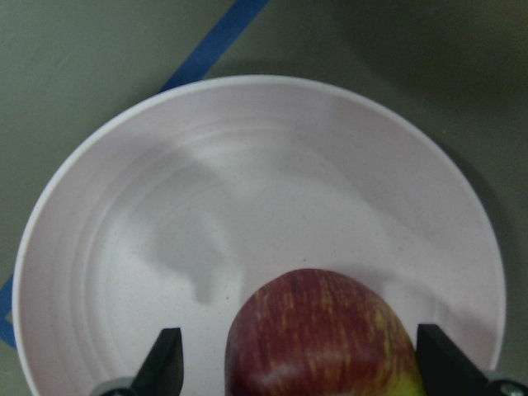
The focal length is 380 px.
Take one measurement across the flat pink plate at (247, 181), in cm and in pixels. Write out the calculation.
True span ≈ 18.1 cm
Opposite edges: (18, 255), (484, 210)
Span in pixels = sqrt((484 - 18)^2 + (255 - 210)^2) = 468 px
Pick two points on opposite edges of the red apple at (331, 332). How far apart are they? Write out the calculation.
True span ≈ 6.5 cm
Opposite edges: (230, 332), (406, 332)
Span in pixels = 406 - 230 = 176 px
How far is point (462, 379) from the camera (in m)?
0.111
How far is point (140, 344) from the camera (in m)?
0.179
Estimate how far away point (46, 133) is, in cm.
16.5
